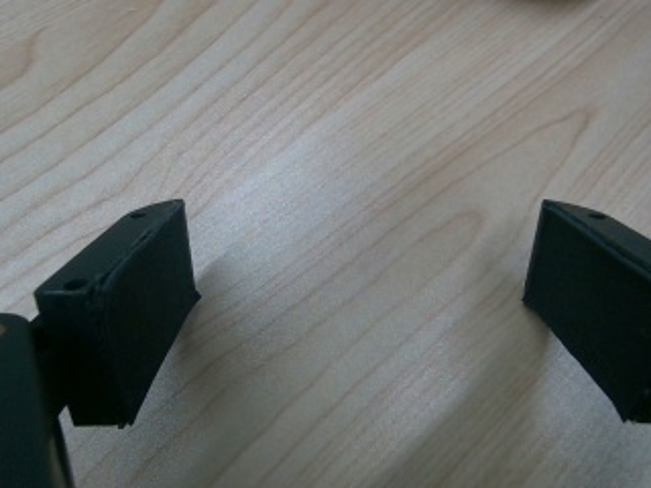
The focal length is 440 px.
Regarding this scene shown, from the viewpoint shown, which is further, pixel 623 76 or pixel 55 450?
pixel 623 76

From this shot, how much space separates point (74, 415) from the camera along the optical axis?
71 millimetres

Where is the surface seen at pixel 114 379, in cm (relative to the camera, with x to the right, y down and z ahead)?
(-3.2, 2.1, 6.8)

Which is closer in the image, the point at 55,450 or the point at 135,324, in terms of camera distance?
the point at 55,450

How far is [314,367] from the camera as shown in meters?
0.10

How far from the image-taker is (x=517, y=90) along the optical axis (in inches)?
5.18

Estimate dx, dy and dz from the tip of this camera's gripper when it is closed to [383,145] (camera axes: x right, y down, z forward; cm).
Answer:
(0.9, -2.3, 1.6)

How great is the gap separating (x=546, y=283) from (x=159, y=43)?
0.429 feet

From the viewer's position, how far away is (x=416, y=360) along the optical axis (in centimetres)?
9.9

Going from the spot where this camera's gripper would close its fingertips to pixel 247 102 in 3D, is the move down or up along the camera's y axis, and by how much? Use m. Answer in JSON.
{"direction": "up", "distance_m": 0.037}

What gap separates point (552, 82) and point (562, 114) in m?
0.01

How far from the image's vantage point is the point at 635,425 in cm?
9.3

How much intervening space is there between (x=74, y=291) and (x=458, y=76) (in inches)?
4.70

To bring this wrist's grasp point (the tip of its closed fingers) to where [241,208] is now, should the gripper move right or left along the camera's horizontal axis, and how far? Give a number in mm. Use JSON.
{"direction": "left", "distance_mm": 29}

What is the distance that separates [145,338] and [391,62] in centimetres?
10.7

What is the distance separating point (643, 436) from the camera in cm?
9.2

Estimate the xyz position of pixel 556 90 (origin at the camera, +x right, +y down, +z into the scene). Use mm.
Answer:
(70, -46, 131)

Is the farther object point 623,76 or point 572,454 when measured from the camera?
point 623,76

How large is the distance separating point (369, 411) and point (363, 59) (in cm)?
10.2

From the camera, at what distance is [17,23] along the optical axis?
0.14 meters

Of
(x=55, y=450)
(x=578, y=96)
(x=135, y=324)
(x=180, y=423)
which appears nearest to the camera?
(x=55, y=450)

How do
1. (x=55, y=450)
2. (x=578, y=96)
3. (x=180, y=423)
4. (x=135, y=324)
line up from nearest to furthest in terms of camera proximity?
(x=55, y=450) < (x=135, y=324) < (x=180, y=423) < (x=578, y=96)

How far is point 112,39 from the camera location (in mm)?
140

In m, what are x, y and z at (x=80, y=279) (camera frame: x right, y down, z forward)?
(-0.036, 0.005, 0.066)

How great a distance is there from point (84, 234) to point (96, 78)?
53mm

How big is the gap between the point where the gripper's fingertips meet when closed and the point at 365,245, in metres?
0.007

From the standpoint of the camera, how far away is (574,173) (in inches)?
4.69
